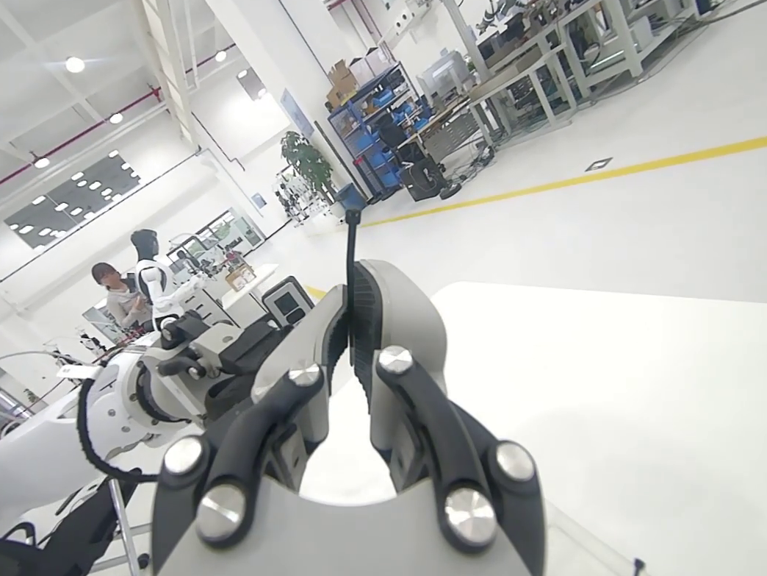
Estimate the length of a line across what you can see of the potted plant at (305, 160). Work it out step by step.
True size ≈ 121.5 cm
Edges: (283, 136), (334, 191)
Size in pixels = √((334 − 283)² + (191 − 136)²) = 75 px
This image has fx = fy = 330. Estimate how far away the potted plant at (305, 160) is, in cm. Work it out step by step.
Distance = focal length × true size / size in pixels = 330 × 121.5 / 75 = 534.6 cm
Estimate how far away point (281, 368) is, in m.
0.09
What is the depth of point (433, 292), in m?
2.16
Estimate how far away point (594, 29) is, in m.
3.02
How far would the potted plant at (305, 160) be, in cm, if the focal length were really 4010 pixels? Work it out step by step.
Distance = focal length × true size / size in pixels = 4010 × 121.5 / 75 = 6496.2 cm
